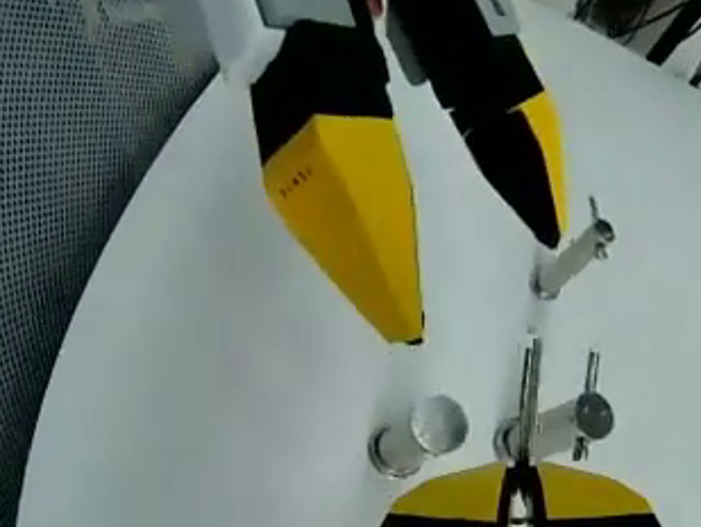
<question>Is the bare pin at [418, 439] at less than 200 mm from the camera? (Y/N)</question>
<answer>Y</answer>
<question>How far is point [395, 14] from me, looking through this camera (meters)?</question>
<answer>Approximately 0.136 m.</answer>
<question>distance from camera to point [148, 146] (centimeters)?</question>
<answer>27.8 cm, roughly.</answer>
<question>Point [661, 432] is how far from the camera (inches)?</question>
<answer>Maybe 8.8 in.</answer>
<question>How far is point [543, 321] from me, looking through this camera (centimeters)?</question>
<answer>It's 25.0 cm away.</answer>
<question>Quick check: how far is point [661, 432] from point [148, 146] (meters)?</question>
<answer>The distance is about 0.354 m.</answer>
